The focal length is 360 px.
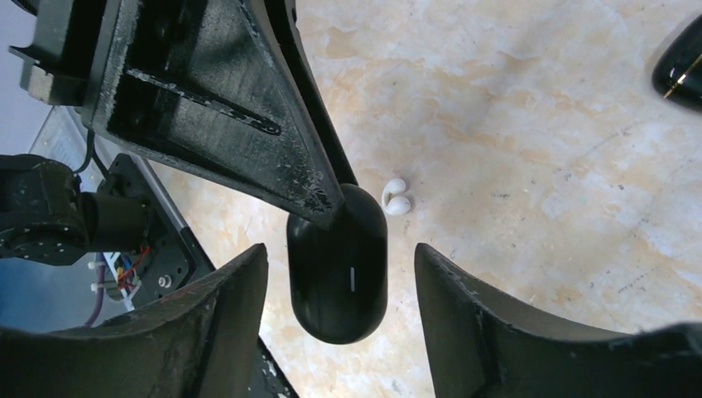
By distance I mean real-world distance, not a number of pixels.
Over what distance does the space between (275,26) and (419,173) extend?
163 mm

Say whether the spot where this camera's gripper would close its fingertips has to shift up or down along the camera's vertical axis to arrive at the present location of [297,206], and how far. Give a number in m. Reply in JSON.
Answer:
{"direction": "up", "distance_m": 0.019}

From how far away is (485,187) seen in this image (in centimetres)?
24.6

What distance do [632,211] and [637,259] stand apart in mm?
28

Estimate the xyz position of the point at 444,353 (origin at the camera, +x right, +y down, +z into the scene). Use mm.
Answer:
(28, 45, 106)

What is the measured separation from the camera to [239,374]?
0.110 metres

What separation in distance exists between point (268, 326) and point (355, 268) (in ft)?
0.734

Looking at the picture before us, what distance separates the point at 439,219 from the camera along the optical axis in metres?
0.259

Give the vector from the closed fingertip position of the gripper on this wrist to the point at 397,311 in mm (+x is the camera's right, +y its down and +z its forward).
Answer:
(39, 61, 118)

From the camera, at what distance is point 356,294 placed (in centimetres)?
13.3

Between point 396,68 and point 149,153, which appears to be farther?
point 396,68

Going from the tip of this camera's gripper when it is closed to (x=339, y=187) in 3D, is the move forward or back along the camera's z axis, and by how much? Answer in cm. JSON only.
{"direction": "back", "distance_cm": 2.1}

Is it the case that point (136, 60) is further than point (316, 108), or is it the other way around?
point (316, 108)

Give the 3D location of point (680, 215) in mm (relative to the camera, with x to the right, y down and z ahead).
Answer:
(183, 8, 197)

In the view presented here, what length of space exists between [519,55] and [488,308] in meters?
0.221

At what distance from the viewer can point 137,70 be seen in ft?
0.349

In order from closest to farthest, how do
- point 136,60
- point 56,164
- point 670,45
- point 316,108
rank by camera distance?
1. point 136,60
2. point 316,108
3. point 670,45
4. point 56,164

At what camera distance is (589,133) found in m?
0.221

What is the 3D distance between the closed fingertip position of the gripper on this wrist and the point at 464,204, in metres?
0.134

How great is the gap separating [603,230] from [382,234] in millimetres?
159

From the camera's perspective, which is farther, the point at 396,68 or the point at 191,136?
the point at 396,68

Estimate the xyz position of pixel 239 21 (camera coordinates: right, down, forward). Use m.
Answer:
(-0.034, -0.055, 0.108)

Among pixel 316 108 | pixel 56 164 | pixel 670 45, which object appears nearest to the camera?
pixel 316 108

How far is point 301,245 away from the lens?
131 mm

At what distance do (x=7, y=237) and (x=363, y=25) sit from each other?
1.097 feet

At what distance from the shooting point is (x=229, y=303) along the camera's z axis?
99 mm

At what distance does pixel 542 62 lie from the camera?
0.237 metres
